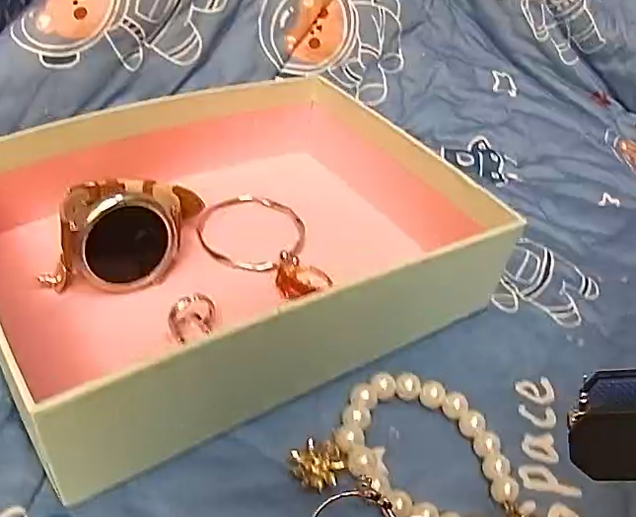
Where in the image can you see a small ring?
[192, 317]

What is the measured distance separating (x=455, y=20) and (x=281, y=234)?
24.6cm

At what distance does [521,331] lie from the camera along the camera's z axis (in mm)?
255

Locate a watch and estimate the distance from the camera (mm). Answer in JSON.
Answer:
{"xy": [122, 244], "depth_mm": 227}

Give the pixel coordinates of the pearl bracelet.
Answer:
(438,453)

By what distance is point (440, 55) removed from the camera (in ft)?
1.34

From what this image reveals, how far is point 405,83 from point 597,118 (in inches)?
7.38

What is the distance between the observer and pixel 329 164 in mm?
334

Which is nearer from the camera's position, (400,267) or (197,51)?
(400,267)

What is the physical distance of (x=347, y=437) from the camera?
0.19 meters

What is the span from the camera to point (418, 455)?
0.640 ft

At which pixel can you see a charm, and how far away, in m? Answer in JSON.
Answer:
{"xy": [258, 239], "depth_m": 0.277}

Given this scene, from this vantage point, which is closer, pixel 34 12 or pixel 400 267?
pixel 400 267

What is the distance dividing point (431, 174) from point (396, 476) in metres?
0.14

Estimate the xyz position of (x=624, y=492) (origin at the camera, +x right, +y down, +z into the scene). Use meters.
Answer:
(0.115, 0.084, 0.193)

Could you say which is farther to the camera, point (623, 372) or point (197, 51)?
point (197, 51)

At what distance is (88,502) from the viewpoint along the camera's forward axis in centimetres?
16.0

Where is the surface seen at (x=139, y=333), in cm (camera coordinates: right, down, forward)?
(-6.8, 2.7, 22.1)

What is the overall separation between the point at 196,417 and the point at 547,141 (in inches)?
13.69

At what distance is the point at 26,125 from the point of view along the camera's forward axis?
28.7 cm

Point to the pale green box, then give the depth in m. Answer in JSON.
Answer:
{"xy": [280, 383], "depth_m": 0.194}

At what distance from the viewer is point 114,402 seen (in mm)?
148
